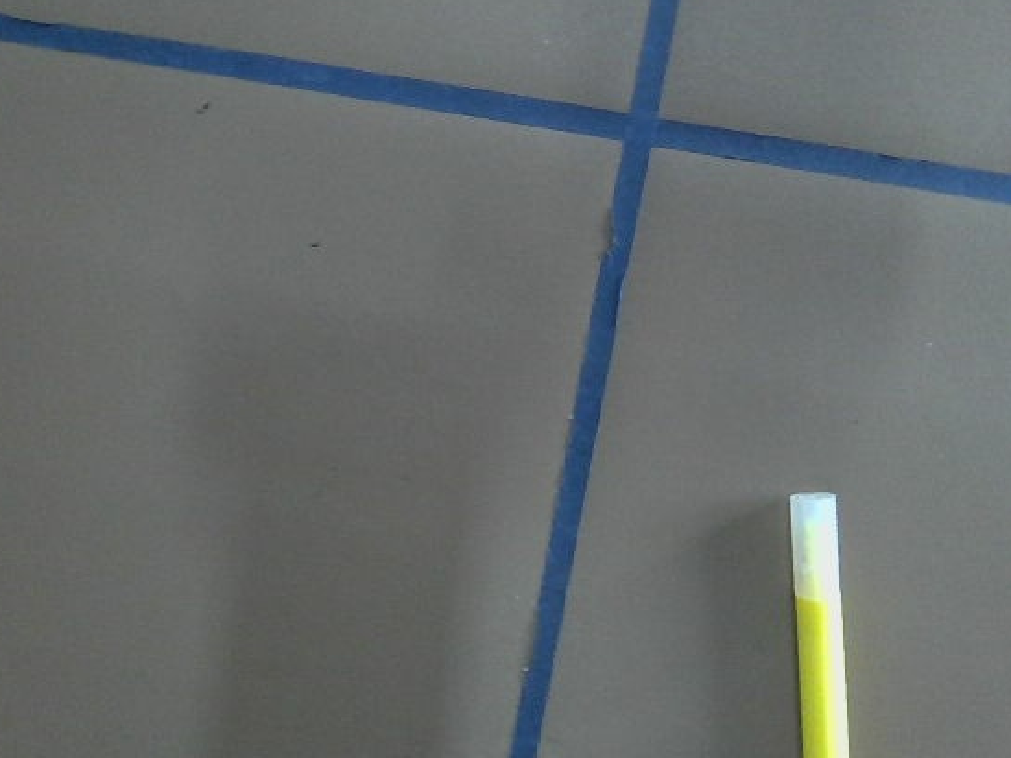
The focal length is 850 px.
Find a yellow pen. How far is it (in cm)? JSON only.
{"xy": [823, 685], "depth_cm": 30.5}
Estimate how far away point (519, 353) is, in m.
0.311
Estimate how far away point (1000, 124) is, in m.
0.301
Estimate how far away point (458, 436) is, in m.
0.313
